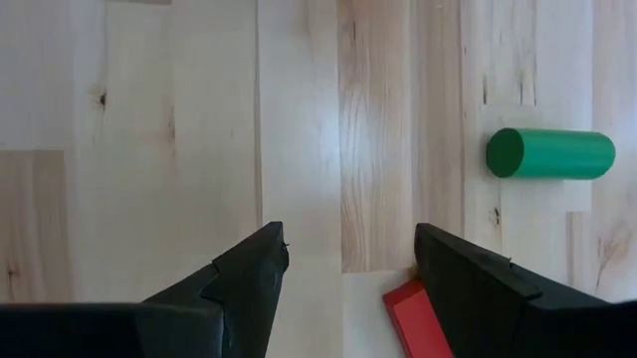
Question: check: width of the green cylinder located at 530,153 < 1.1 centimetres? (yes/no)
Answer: no

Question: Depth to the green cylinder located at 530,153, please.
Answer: The depth is 17.5 centimetres.

